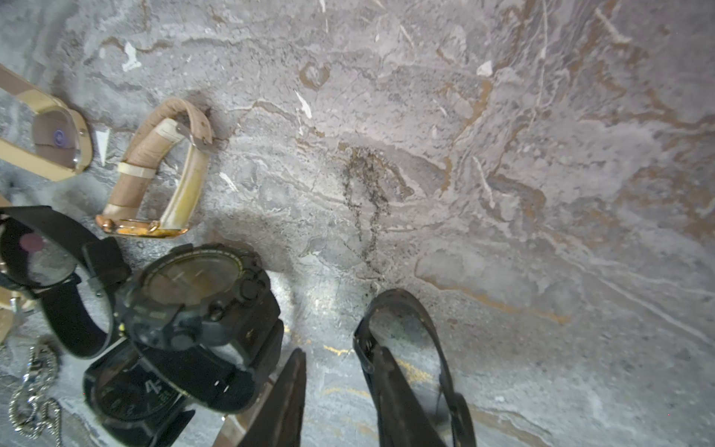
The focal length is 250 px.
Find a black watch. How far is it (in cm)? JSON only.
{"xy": [199, 303], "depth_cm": 9.7}
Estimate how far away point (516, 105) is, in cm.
10.6
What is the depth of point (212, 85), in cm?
13.2
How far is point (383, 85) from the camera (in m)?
0.12
